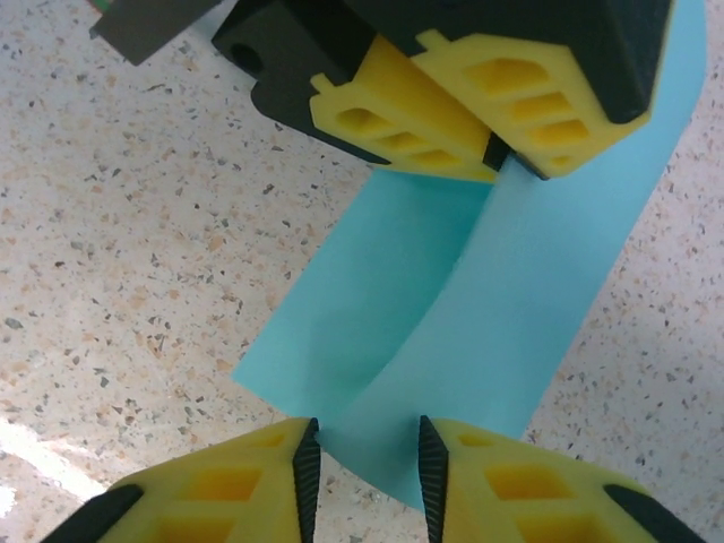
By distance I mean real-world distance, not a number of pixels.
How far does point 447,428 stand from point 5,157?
0.472 feet

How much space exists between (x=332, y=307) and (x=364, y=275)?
1.5 cm

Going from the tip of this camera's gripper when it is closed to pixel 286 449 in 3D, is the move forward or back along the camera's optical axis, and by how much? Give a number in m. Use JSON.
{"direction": "back", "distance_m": 0.018}

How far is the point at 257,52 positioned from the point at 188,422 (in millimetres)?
105

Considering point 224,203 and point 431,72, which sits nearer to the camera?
point 431,72

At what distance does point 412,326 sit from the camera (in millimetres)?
150

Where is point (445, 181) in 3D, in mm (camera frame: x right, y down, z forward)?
(29, -34, 160)

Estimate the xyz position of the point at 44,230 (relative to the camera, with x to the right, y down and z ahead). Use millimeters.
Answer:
(-94, -13, 129)

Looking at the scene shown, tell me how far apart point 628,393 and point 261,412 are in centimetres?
13.6

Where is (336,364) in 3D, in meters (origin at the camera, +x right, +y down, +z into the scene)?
(-0.009, 0.029, 0.143)

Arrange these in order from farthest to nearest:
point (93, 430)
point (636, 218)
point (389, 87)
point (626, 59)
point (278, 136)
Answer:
point (636, 218), point (278, 136), point (93, 430), point (389, 87), point (626, 59)

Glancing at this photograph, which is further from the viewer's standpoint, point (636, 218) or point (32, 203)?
point (636, 218)

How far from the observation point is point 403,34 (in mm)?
56

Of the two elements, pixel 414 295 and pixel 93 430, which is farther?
pixel 414 295

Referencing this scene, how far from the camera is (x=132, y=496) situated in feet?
0.198

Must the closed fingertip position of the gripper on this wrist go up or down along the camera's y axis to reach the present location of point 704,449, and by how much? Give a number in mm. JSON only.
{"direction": "down", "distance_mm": 33}

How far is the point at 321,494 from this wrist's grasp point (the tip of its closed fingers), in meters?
0.057

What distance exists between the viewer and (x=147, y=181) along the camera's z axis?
0.137 meters

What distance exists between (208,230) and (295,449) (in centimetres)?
8.7

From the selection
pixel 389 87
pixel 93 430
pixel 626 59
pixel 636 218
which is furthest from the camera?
pixel 636 218

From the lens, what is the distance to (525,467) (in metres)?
0.069

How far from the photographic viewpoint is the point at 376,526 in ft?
0.457

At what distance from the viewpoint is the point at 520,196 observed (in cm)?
11.0

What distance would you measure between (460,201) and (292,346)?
7.8 centimetres

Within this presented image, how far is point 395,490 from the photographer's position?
13.4 centimetres

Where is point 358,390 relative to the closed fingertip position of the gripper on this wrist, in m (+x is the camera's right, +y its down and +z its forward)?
(-0.003, 0.002, 0.050)

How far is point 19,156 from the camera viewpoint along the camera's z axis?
13.0 centimetres
